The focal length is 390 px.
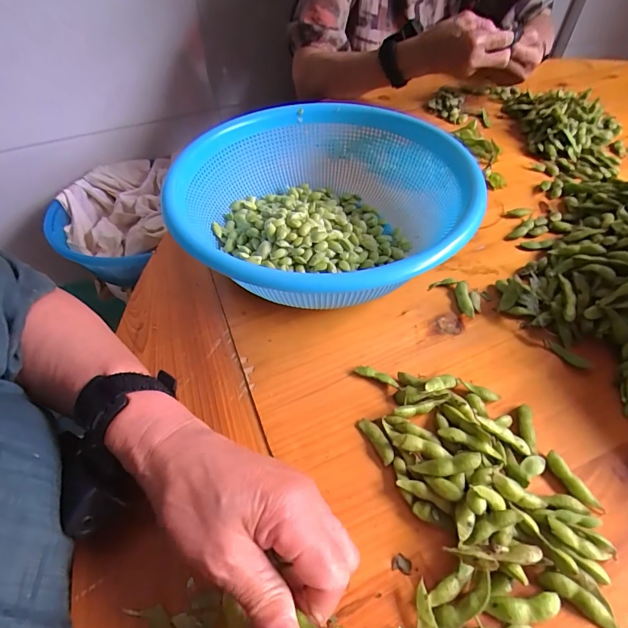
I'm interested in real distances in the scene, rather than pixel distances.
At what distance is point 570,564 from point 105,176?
3.634 ft

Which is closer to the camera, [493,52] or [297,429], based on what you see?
[297,429]

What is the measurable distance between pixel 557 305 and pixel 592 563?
8.14 inches

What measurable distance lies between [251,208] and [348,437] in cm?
26.8

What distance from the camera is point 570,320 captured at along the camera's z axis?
33.6 centimetres

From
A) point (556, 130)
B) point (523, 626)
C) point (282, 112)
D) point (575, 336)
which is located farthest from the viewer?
point (556, 130)

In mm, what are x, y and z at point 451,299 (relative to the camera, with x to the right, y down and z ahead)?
(135, -14, 378)

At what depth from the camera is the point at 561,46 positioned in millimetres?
1482

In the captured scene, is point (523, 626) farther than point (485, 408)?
No

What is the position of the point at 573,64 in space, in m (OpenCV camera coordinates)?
(0.483, -0.465, 0.718)

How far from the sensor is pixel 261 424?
29.9cm

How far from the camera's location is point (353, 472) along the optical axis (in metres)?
0.274

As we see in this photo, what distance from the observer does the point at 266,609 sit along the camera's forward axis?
0.597 feet

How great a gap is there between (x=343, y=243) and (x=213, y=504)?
0.247m

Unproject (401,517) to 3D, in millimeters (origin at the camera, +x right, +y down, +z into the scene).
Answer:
(59, 136, 257)

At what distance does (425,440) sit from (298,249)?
0.192 meters

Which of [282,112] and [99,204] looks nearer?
[282,112]

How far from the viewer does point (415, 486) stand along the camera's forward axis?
0.258 m

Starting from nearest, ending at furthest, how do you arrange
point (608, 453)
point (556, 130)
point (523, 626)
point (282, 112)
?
point (523, 626) → point (608, 453) → point (282, 112) → point (556, 130)

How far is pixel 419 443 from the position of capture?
0.271 metres

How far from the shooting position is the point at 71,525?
8.70 inches

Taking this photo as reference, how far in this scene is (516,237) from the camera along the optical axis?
43.2cm

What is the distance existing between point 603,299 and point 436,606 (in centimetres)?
28.4
